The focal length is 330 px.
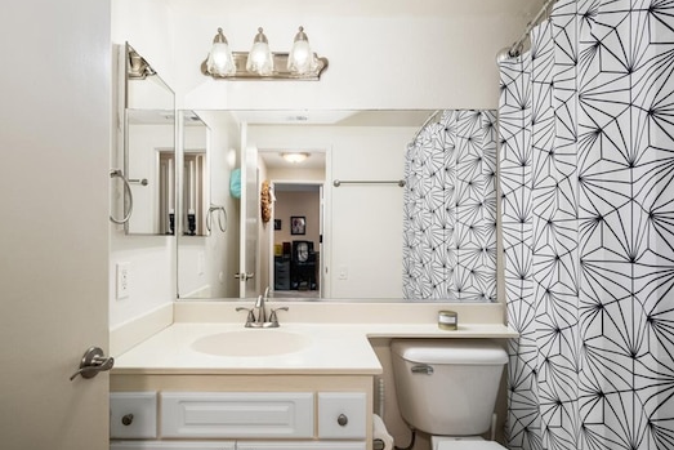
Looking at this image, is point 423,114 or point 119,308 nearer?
point 119,308

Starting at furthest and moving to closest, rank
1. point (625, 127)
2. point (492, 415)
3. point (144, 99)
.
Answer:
point (492, 415) > point (144, 99) > point (625, 127)

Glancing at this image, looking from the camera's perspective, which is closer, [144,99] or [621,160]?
[621,160]

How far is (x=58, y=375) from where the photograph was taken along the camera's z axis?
655mm

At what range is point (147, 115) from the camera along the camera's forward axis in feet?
3.99

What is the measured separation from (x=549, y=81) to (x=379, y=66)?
69cm

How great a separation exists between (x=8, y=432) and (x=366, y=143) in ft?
4.99

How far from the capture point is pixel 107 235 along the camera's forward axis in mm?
785

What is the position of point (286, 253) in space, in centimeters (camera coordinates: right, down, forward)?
(-25, 14, 159)

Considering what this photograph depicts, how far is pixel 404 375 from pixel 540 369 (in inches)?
20.1

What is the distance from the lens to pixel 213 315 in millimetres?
1483

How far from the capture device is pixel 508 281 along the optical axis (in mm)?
1530

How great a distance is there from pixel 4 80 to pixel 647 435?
159 cm

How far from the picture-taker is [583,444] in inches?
41.5

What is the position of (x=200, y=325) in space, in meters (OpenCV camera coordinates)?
(-0.63, 0.46, 1.44)

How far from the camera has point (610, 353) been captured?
0.96 metres

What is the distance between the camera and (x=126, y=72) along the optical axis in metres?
1.11

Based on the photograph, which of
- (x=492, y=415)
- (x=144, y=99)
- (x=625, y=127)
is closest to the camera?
(x=625, y=127)

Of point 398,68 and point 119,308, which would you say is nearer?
point 119,308

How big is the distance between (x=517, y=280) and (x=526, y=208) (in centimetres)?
31

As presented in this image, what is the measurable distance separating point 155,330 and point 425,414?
1.18 meters

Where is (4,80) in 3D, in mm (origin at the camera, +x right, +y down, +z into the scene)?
(-603, -260, 558)

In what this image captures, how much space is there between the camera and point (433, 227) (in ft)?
5.41
